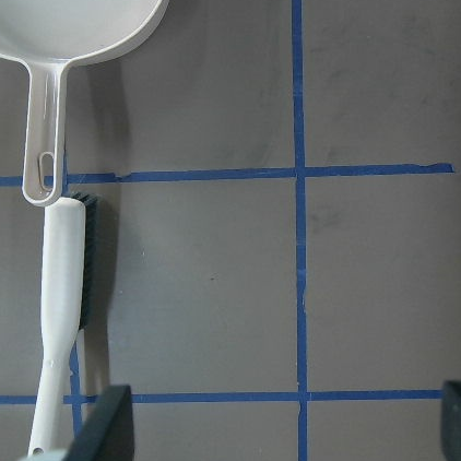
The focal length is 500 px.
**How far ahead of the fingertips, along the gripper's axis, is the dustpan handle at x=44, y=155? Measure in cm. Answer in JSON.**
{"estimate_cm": 31.0}

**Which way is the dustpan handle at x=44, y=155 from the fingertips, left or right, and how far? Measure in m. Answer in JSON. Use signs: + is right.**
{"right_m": -0.198}

